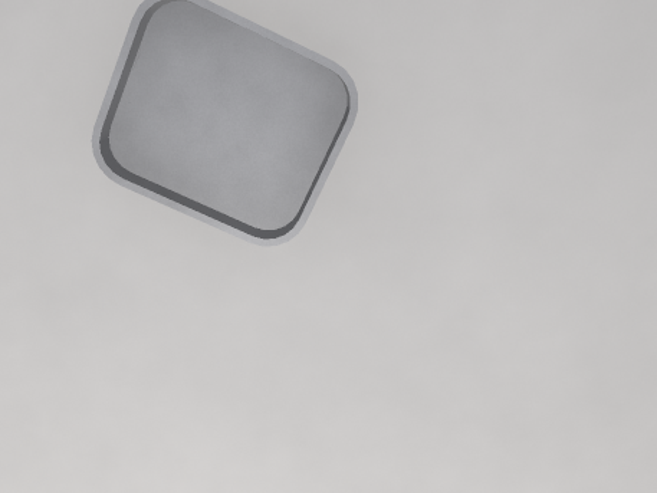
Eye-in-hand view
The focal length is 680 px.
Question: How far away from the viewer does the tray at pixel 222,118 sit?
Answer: Around 0.278 m

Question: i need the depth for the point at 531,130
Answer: Around 0.290 m

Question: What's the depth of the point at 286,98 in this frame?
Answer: Around 0.277 m

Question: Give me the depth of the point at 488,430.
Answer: Around 0.327 m

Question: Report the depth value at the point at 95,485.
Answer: Around 0.324 m

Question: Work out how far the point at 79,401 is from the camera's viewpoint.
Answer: Around 0.311 m

